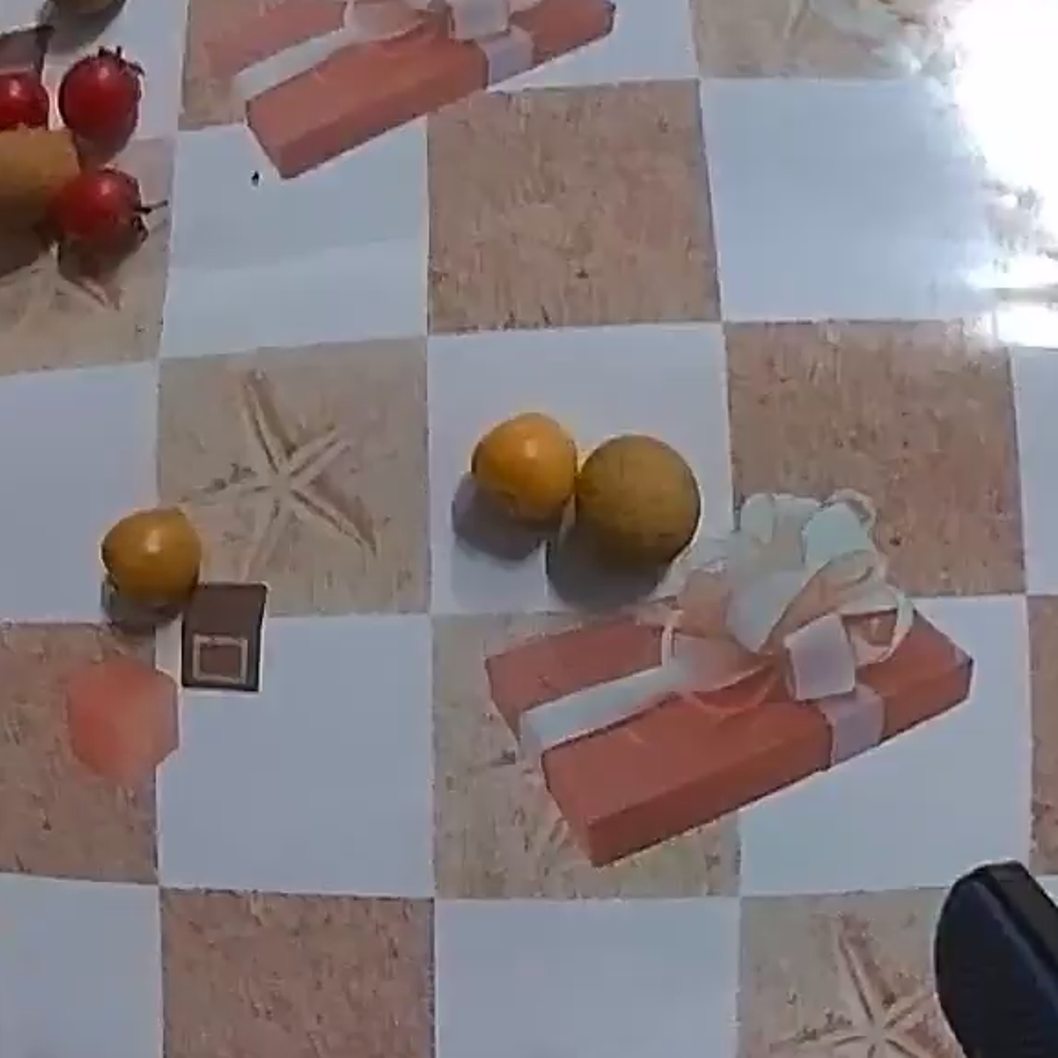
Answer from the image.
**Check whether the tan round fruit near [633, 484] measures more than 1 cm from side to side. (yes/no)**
Yes

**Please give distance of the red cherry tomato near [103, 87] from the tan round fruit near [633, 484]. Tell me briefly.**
About 17.0 cm apart.

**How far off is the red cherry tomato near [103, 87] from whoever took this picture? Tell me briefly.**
Looks like 26.3 cm.

